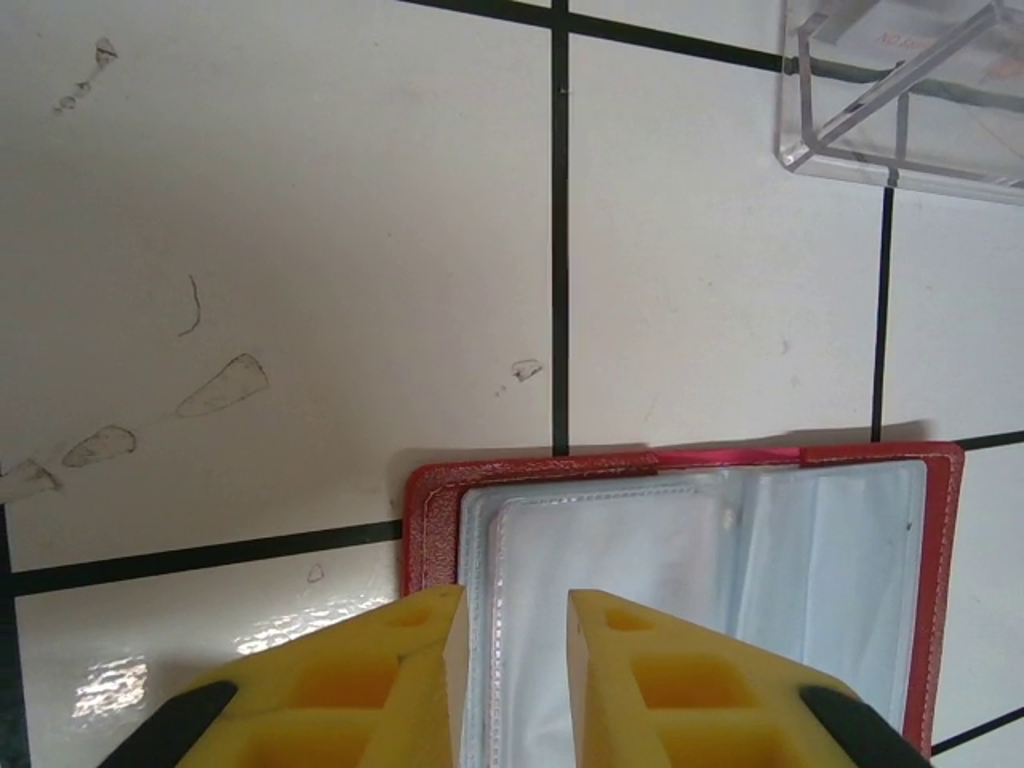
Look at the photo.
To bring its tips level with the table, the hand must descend 1.5 inches.
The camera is 4.7 inches above the table.
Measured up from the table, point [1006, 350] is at 0.0 inches.
